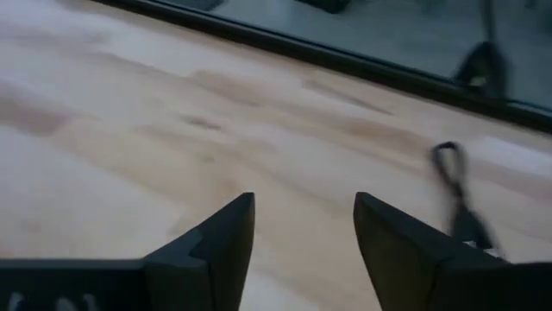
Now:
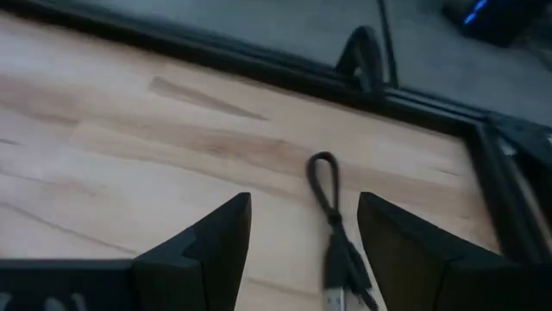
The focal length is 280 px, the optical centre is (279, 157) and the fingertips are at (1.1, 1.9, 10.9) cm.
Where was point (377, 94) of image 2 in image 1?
[499, 100]
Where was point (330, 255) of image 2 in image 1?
[458, 218]
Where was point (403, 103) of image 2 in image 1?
[527, 109]
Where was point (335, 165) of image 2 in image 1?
[461, 153]
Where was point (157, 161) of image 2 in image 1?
[314, 136]
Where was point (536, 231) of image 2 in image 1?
out of view
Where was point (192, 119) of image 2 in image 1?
[336, 110]
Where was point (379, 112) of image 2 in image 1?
[496, 116]
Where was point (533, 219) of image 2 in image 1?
out of view
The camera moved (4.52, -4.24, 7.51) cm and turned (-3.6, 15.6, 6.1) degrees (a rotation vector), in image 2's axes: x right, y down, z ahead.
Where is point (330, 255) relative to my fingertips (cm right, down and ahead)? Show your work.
Same point in image 1: (458, 218)
Lens distortion: small
Corrected for the turn = (458, 218) rotated by (3.6, -15.6, -6.1) degrees = (367, 180)
Shift in y = 180 - 255 = -75 px
Pixels from centre = 180 - 157 = 23 px
Depth = (focal length * move down - pixels from centre * move ahead) / shift = (280 * (-4.24) - 23 * 7.51) / (-75) = (-1187.2 - 172.73) / (-75) = -1359.93 / (-75) = 18.1 cm
Right of the camera = (x - centre x) * depth / focal length = (330 - 279) * 18.1 / 280 = 3.3 cm
Down from the camera = (y - centre y) * depth / focal length = (255 - 157) * 18.1 / 280 = 6.3 cm
From the fingertips = (right, down, depth) - fingertips = (3.3, 6.3, 18.1) - (1.1, 1.9, 10.9) = (2.2, 4.4, 7.2) cm
If I closed now, would that point be between the fingertips? no
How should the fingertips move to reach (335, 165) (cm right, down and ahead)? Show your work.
Same point in image 1: (461, 153)
Lens distortion: small
Corrected for the turn = (461, 153) rotated by (3.6, -15.6, -6.1) degrees = (365, 124)
Shift in y = 124 - 165 = -41 px
Pixels from centre = 124 - 157 = -33 px
Depth = (focal length * move down - pixels from centre * move ahead) / shift = (280 * (-4.24) - (-33) * 7.51) / (-41) = (-1187.2 - (-247.83)) / (-41) = -939.37 / (-41) = 22.9 cm
Right of the camera = (x - centre x) * depth / focal length = (335 - 279) * 22.9 / 280 = 4.6 cm
Down from the camera = (y - centre y) * depth / focal length = (165 - 157) * 22.9 / 280 = 0.7 cm
From the fingertips = (right, down, depth) - fingertips = (4.6, 0.7, 22.9) - (1.1, 1.9, 10.9) = (3.5, -1.2, 12.0) cm
If I closed now, would that point be between the fingertips? no
